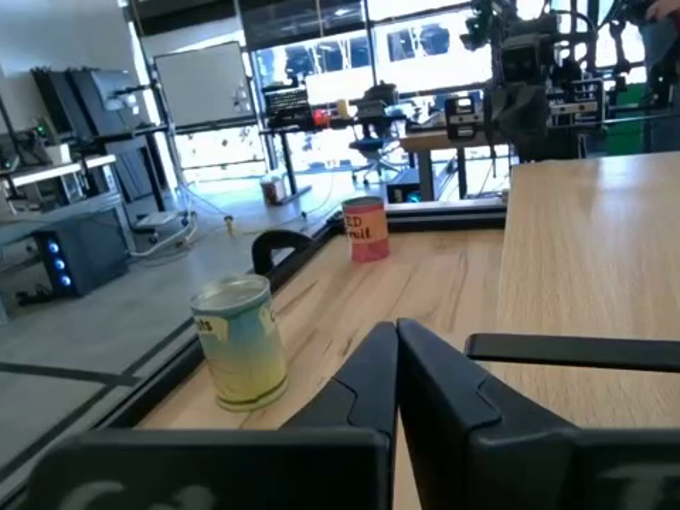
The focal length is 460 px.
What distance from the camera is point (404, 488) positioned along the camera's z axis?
0.290m

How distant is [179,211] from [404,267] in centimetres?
377.0

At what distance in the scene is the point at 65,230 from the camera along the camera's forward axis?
114.93 inches

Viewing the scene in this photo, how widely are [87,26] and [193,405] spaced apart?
480.1 centimetres

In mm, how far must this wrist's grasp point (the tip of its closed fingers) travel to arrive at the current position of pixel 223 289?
306

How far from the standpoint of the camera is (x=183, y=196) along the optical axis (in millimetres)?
4574

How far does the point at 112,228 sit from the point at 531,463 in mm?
3634

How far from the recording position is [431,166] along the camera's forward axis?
2049mm

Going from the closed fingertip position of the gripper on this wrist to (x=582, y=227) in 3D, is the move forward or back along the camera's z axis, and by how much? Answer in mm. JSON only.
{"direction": "forward", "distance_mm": 158}

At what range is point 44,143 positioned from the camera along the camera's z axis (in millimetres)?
3136

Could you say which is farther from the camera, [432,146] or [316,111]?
[316,111]

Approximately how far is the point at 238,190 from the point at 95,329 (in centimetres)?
244.1

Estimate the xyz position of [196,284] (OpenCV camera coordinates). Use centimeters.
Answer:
(-91.2, 18.5, 293.3)

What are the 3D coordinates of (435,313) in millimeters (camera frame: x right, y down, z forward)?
(105, 64, 498)

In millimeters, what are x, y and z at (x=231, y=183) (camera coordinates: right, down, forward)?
(-1101, -728, 4706)

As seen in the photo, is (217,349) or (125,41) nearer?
(217,349)

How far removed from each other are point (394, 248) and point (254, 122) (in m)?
3.865

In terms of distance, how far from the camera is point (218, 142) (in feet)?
15.012

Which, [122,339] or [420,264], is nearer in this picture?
[420,264]

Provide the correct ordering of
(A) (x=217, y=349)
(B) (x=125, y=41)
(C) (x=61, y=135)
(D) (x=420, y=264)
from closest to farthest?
(A) (x=217, y=349) → (D) (x=420, y=264) → (C) (x=61, y=135) → (B) (x=125, y=41)

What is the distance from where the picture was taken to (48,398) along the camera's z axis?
194.3cm

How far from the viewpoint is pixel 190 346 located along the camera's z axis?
1.616 feet

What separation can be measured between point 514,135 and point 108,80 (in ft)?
13.679

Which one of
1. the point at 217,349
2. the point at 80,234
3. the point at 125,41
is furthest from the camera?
the point at 125,41

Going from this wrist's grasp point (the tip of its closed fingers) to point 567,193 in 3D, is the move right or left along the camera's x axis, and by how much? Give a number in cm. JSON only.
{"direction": "right", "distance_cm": 15.9}

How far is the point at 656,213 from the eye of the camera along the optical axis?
10.77 inches

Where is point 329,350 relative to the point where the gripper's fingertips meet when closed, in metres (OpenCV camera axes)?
(-0.023, 0.076, 0.353)
